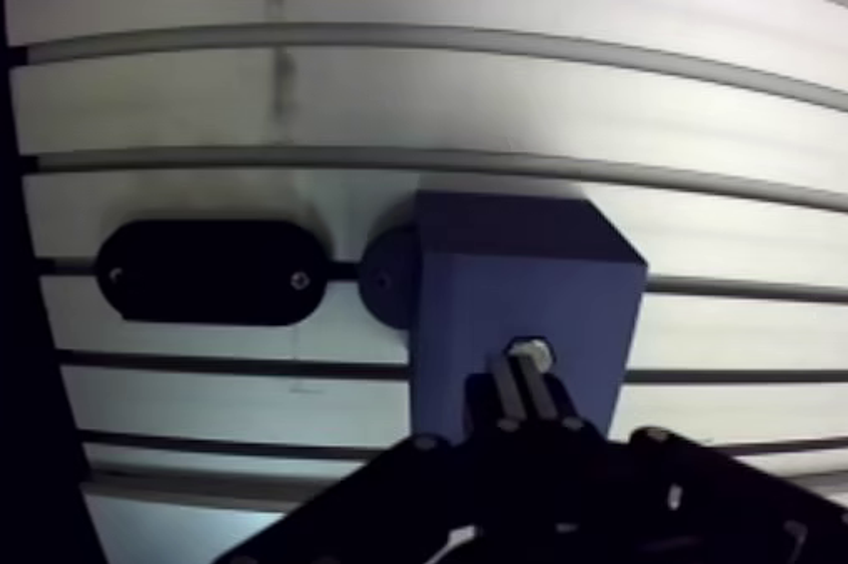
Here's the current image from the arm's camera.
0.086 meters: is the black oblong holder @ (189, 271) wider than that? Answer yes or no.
No.
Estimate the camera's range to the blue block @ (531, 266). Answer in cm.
19.8 centimeters.
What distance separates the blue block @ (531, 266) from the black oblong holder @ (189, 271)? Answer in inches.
5.7 inches.
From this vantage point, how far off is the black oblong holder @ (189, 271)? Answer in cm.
26.0 centimeters.
